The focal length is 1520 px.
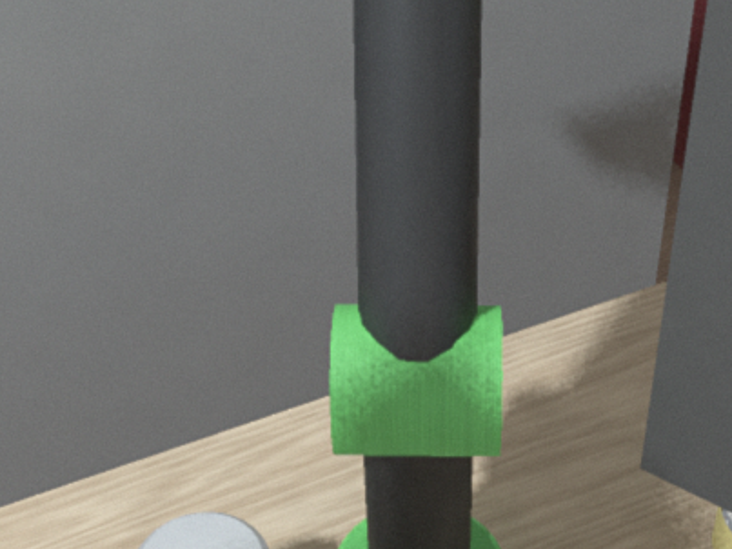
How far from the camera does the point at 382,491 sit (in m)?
0.802

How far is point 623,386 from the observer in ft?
3.377

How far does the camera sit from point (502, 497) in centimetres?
96.4

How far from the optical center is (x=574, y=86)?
4.212 feet

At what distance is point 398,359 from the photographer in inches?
29.09

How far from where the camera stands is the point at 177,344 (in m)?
1.289

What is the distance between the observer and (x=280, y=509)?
962mm
